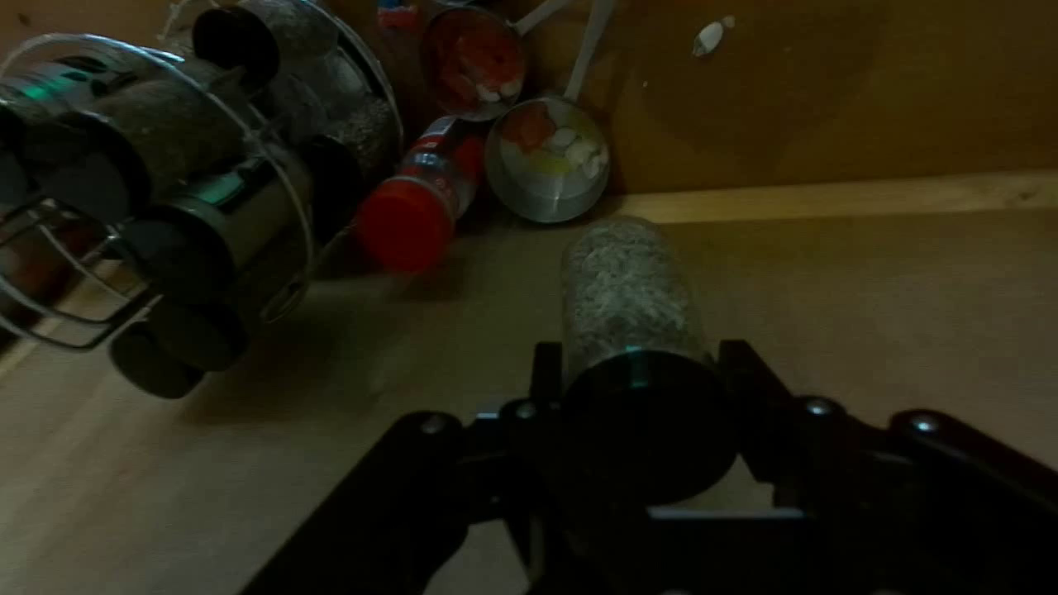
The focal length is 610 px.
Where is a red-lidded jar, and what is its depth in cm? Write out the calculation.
Location: (409, 213)
Edges: (399, 168), (457, 219)
Size in pixels = √((457 - 399)² + (219 - 168)²) = 77 px
Actual size ≈ 4.8 cm
Depth = focal length · actual size / size in pixels = 610 · 4.8 / 77 = 38.0 cm
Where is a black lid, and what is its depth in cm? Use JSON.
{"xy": [163, 377], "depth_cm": 32.0}
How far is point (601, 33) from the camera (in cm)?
36.8
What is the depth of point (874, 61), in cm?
37.6
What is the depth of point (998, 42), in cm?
35.6
